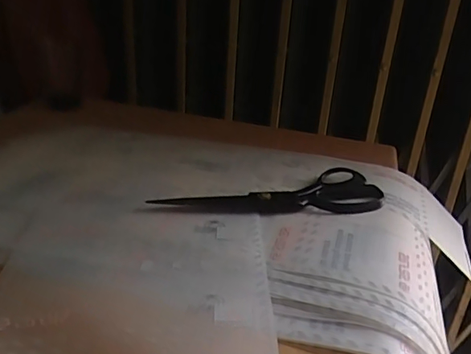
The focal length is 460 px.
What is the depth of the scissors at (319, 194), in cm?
48.8
